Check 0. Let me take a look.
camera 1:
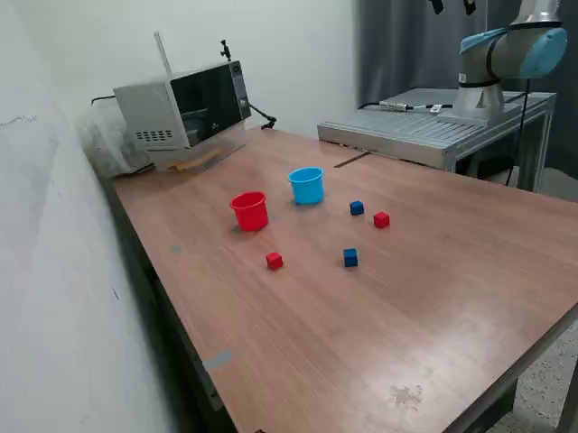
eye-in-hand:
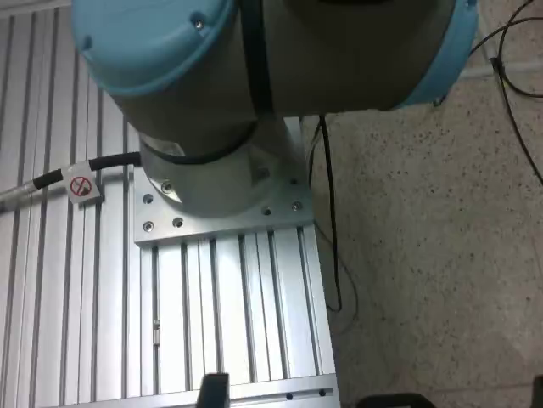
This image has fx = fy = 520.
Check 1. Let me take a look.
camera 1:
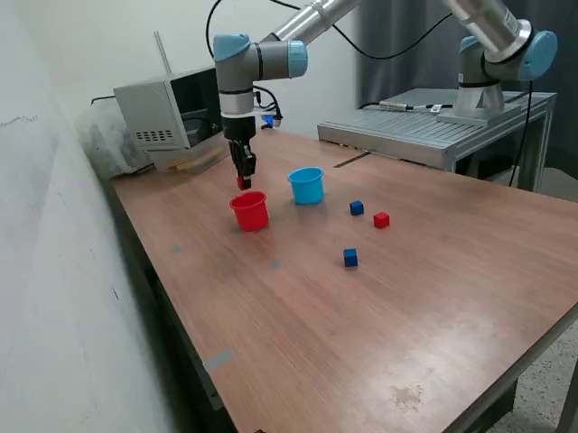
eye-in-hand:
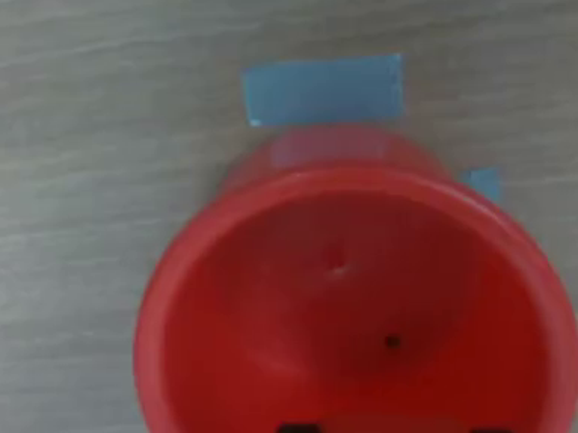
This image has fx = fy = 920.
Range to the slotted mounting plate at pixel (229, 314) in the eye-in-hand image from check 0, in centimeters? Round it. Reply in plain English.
That's 49 centimeters.
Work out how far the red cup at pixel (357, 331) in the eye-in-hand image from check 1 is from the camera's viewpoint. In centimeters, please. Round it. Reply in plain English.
Somewhere near 27 centimeters.
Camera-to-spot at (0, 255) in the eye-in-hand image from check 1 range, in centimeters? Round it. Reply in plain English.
It's roughly 28 centimeters from the lens.
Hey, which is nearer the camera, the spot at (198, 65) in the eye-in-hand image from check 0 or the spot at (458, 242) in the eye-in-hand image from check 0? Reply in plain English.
The spot at (198, 65) in the eye-in-hand image from check 0, by the look of it.
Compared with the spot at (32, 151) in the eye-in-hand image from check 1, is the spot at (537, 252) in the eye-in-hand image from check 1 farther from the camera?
no
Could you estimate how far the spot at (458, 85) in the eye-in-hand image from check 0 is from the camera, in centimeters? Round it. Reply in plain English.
Approximately 146 centimeters.
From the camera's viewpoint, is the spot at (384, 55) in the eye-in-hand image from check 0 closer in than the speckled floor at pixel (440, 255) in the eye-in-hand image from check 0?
yes
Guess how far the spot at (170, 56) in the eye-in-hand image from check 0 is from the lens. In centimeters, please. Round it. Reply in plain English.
I'd estimate 32 centimeters.
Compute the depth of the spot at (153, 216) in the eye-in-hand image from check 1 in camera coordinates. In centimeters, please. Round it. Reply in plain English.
It's 27 centimeters away.
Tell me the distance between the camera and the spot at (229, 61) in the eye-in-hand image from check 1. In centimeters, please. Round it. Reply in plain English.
Roughly 26 centimeters.
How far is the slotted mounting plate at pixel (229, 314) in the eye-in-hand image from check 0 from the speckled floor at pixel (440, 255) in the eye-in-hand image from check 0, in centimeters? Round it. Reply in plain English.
My estimate is 93 centimeters.
